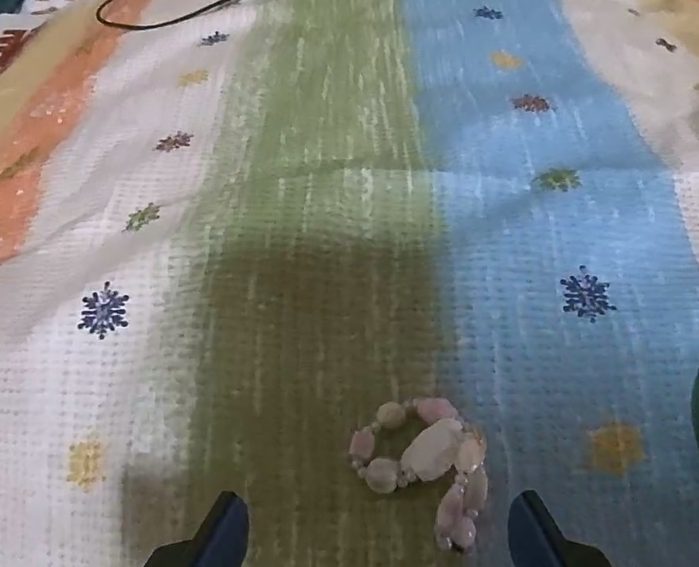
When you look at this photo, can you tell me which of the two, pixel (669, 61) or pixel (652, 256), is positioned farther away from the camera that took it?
pixel (669, 61)
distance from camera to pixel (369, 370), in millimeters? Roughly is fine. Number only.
161
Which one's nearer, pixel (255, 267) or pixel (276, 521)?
pixel (276, 521)
